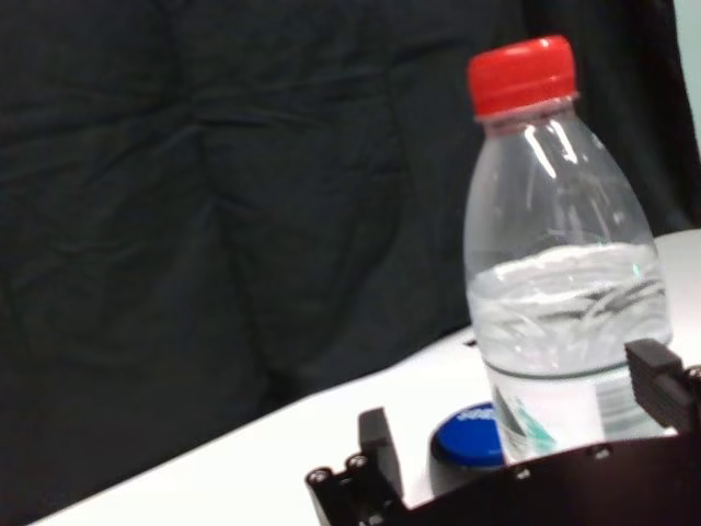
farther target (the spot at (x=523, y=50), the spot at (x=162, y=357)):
spot at (x=162, y=357)
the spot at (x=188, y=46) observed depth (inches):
19.8
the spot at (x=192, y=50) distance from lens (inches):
19.9
